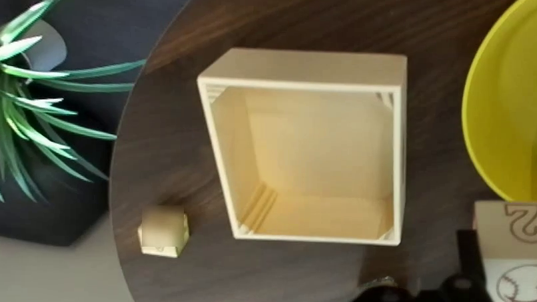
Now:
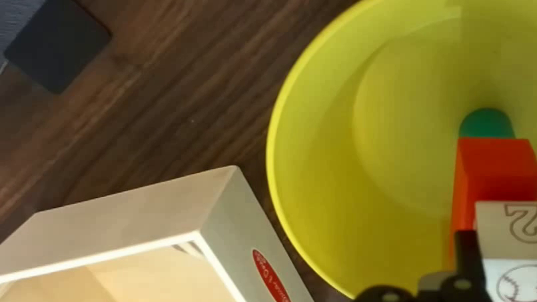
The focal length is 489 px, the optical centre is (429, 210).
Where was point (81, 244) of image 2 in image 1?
[298, 74]
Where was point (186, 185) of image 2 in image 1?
[369, 59]
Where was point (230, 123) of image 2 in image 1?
[418, 23]
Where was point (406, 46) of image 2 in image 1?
out of view
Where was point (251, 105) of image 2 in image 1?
[439, 14]
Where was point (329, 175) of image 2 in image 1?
[487, 78]
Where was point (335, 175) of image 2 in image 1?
[488, 80]
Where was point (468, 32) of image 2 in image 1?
out of view
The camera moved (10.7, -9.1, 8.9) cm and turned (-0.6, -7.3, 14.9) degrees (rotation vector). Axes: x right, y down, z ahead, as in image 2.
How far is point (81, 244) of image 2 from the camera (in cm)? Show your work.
In image 1: (298, 74)
Lens distortion: small
Corrected for the turn = (298, 74) rotated by (0.6, 7.3, -14.9) degrees = (332, 102)
Parallax in x = 332 - 81 = 251 px
Pixels from centre = 332 - 429 = -97 px
Depth = (focal length · move right - pixels from centre · move ahead) / parallax = (489 · 10.7 - (-97) · 8.9) / 251 = (5232.3 - (-863.3)) / 251 = 6095.6 / 251 = 24.3 cm
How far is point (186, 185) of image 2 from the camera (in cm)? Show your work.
In image 1: (369, 59)
Lens distortion: small
Corrected for the turn = (369, 59) rotated by (0.6, 7.3, -14.9) degrees = (394, 68)
Parallax in x = 394 - 186 = 208 px
Pixels from centre = 394 - 429 = -35 px
Depth = (focal length · move right - pixels from centre · move ahead) / parallax = (489 · 10.7 - (-35) · 8.9) / 208 = (5232.3 - (-311.5)) / 208 = 5543.8 / 208 = 26.7 cm
